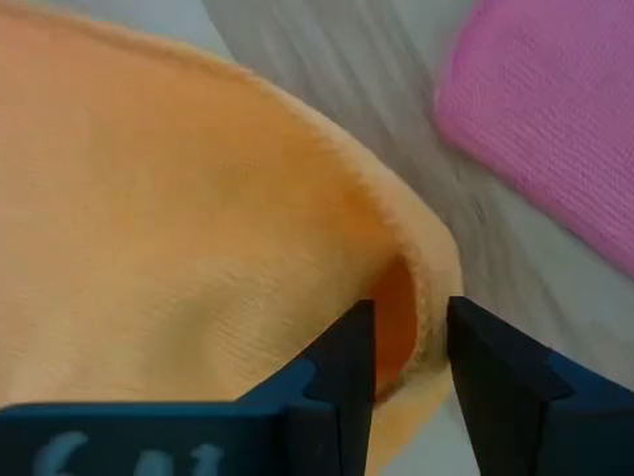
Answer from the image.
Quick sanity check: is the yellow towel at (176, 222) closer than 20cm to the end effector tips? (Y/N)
Y

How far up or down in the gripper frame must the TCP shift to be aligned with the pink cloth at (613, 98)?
up: 5.3cm

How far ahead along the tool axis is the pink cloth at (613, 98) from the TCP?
around 2.8cm

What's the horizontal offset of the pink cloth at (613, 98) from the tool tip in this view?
right: 5.7cm

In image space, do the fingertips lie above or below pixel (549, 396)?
above

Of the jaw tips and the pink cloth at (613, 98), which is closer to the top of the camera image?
the pink cloth at (613, 98)

